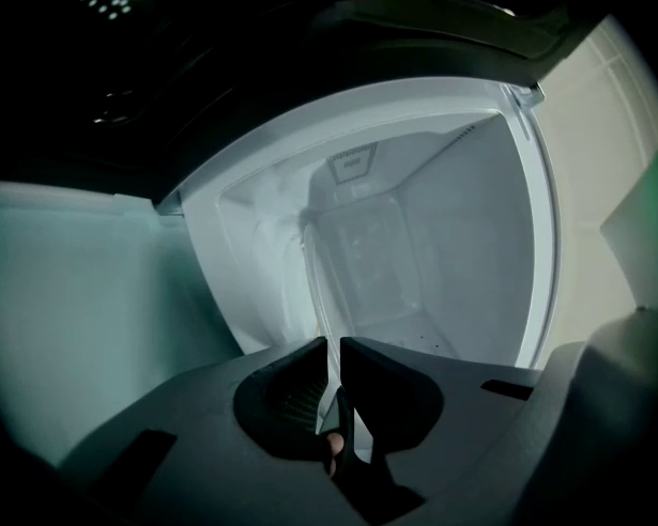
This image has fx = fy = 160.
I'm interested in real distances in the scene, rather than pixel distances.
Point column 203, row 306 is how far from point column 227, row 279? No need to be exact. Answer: Going straight from point column 227, row 279 to point column 203, row 306 covers 41mm.
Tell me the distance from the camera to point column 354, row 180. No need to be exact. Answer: The camera is separated from point column 354, row 180 by 247mm.
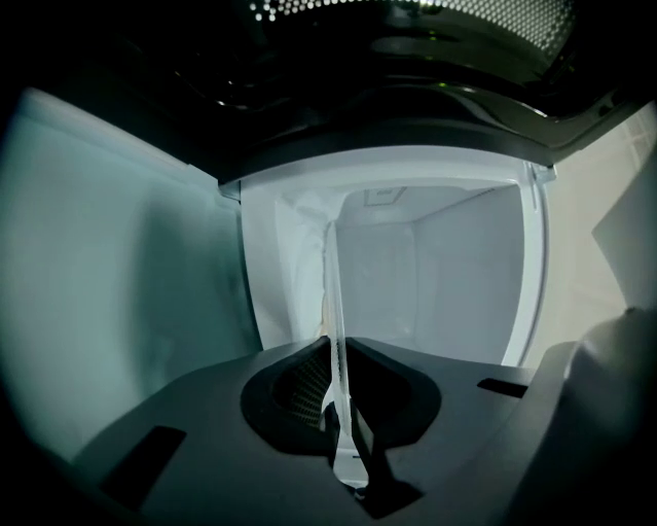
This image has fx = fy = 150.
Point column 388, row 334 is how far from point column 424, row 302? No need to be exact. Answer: Going straight from point column 424, row 302 to point column 388, row 334 covers 123mm.
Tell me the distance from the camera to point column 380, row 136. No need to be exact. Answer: The camera is separated from point column 380, row 136 by 59mm.
